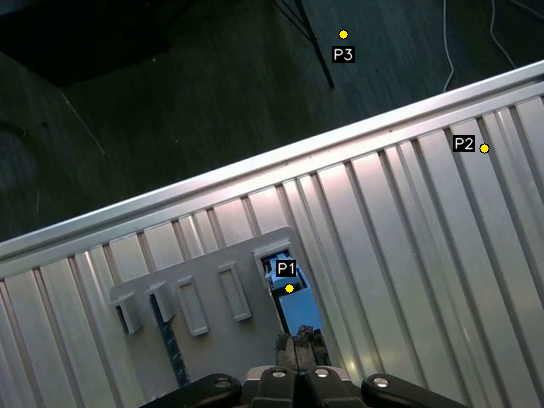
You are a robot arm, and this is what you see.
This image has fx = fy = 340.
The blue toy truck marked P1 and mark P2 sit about 11.8 inches from each other.
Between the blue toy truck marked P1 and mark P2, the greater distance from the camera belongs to mark P2.
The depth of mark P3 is 48.1 inches.
